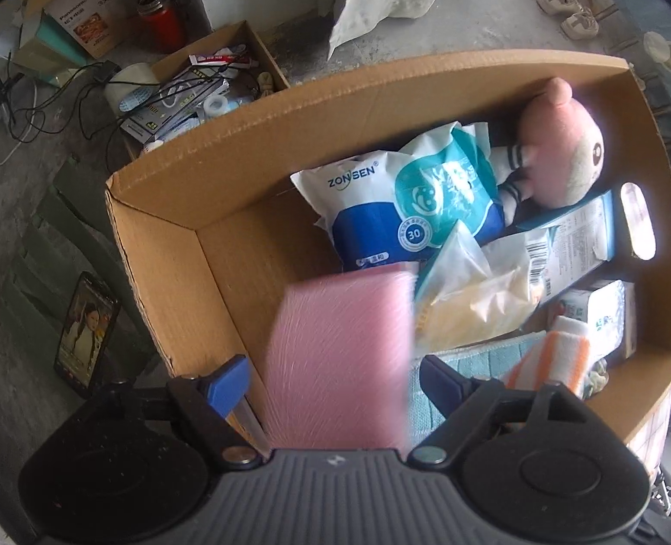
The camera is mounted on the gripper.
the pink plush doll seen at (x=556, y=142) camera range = 6.8 inches
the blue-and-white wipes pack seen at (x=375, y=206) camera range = 7.2 inches
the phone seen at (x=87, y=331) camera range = 12.6 inches
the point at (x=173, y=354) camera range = 4.7 inches
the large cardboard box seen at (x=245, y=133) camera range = 4.7 inches
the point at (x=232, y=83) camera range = 22.0 inches
